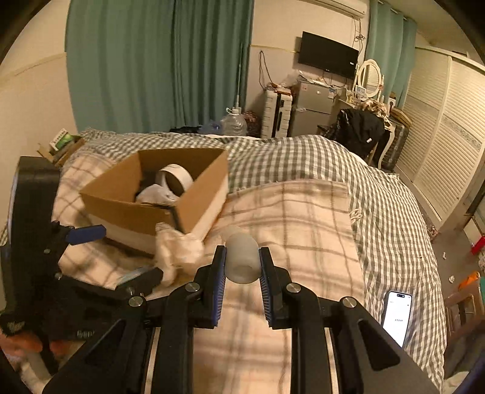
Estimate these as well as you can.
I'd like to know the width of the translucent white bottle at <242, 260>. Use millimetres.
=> 20 millimetres.
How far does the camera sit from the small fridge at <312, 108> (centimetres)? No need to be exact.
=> 168 centimetres.
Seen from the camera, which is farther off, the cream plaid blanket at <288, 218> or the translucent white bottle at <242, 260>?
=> The cream plaid blanket.
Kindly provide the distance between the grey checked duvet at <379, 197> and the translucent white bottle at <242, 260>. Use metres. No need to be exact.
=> 0.45 metres.
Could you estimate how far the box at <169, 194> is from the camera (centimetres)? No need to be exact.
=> 31 centimetres.
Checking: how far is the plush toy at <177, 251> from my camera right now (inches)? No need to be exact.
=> 7 inches.
